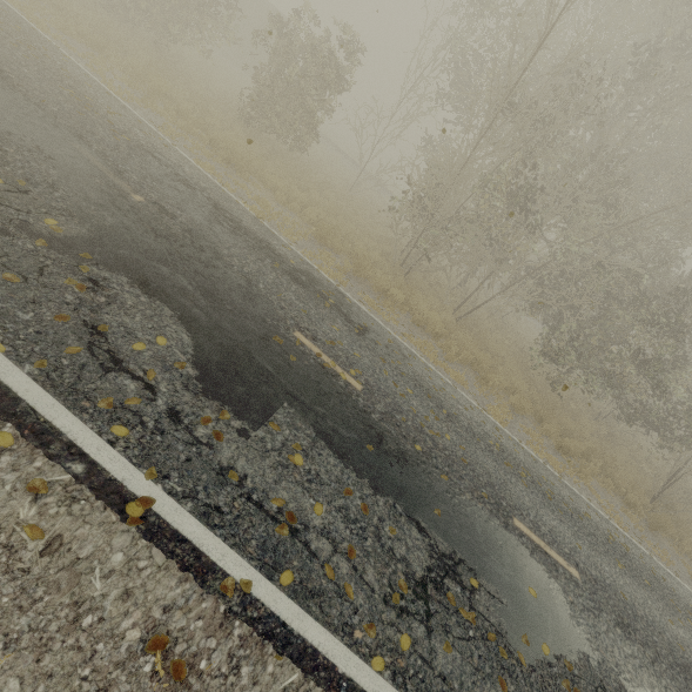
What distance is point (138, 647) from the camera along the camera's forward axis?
2.63m

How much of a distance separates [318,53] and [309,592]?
18.9 m

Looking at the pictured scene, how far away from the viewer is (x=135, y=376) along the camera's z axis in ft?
13.3

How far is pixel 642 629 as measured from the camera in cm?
624

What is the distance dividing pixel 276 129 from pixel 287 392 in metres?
14.6

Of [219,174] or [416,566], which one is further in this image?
[219,174]

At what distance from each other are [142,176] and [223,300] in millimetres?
3484

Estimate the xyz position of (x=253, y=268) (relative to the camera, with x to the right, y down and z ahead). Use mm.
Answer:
(-1780, -1490, 7384)

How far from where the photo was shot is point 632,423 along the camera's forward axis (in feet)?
47.0

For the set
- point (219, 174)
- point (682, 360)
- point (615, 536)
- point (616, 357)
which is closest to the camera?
point (615, 536)

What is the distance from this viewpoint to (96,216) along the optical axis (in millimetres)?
5600

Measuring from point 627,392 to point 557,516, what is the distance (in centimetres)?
1097

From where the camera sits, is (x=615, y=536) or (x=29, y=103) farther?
(x=615, y=536)

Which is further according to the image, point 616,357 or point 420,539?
point 616,357

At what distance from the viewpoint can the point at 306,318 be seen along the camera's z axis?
7.17 m

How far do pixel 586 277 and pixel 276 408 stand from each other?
13777 millimetres

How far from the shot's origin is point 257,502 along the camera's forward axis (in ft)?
12.5

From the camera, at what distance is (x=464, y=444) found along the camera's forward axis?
24.1 feet

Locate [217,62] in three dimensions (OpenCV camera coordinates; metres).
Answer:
(-8.85, -19.66, 27.09)

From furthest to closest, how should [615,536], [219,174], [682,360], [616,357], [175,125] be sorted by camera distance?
[682,360] > [616,357] > [175,125] > [219,174] > [615,536]

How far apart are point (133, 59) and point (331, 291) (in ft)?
35.7

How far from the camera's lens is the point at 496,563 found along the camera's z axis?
522cm
